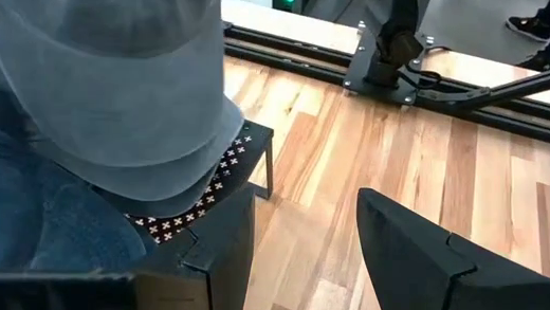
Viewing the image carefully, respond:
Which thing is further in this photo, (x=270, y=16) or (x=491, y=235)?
(x=270, y=16)

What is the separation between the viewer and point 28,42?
20.3cm

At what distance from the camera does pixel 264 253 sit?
0.456 m

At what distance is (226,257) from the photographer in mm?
70

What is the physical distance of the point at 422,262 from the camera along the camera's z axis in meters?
0.067

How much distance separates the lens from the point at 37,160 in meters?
0.238

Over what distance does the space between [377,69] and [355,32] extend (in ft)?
0.582

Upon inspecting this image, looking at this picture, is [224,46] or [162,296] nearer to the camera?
[162,296]

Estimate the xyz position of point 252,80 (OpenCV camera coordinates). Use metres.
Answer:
(-0.043, -0.141, 0.648)

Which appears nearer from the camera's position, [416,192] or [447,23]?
[416,192]

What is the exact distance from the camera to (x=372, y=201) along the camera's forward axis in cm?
9.2

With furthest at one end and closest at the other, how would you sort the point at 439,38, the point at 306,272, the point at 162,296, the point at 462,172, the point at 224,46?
the point at 439,38 > the point at 224,46 > the point at 462,172 > the point at 306,272 > the point at 162,296

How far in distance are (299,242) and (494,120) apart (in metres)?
0.403

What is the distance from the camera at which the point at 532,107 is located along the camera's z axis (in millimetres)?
592

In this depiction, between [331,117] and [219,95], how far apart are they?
1.135ft

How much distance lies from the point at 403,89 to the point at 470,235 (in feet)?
0.879

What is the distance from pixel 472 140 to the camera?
1.869ft

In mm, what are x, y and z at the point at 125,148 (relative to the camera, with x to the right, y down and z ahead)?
(-115, -5, 262)

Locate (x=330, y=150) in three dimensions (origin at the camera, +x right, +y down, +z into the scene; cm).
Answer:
(9.0, -0.7, 55.4)

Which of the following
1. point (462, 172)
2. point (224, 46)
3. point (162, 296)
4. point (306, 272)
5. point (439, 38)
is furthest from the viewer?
point (439, 38)

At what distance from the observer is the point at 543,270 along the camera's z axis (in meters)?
0.443

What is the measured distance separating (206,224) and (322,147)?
1.609 ft

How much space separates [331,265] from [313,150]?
185 mm
